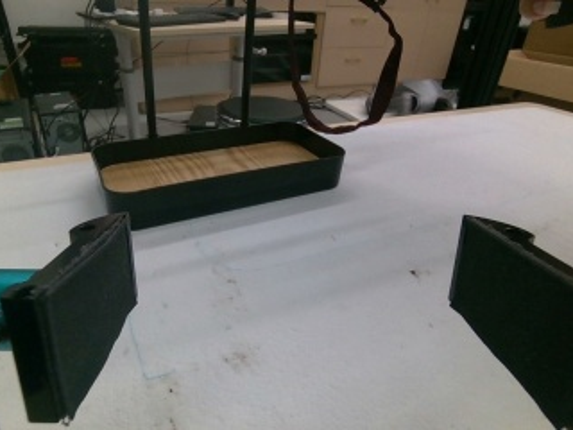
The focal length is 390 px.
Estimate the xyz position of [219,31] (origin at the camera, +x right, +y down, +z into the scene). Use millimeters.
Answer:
(-246, -669, 1397)

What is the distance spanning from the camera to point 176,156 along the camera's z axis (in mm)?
360

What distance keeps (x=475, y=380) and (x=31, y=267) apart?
0.846 ft

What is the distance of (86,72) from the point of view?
8.149ft

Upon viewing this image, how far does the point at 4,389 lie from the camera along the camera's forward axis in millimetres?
162

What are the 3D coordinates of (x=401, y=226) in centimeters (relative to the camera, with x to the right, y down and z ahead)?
(8.8, 0.9, 30.7)

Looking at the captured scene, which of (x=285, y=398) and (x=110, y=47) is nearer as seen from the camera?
(x=285, y=398)

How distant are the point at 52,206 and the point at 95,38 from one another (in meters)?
2.61

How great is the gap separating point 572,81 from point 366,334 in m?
1.93

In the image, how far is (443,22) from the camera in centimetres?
308.9

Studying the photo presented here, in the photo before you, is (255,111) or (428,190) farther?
(255,111)

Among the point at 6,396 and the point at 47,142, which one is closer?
the point at 6,396

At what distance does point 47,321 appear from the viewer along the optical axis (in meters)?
0.06

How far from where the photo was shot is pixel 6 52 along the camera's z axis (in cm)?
228.0

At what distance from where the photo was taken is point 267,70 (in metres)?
2.79

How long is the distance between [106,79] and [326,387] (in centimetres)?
284.8

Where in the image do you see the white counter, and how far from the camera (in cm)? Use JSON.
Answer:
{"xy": [375, 178], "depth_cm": 38.0}

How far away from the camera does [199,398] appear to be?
170 millimetres
